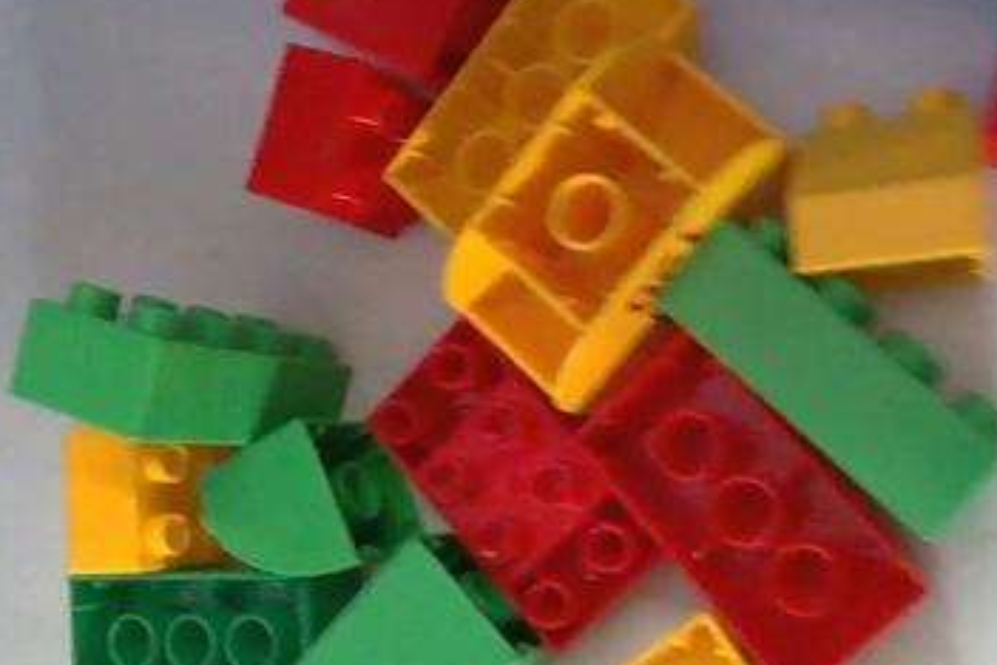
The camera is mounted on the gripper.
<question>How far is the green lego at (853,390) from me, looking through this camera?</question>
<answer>18.5 centimeters</answer>
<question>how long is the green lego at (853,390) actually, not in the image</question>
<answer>6.1 centimeters</answer>
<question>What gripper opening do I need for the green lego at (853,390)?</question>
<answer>1.9 centimeters</answer>
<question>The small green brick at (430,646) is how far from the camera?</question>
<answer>21.1 centimeters</answer>
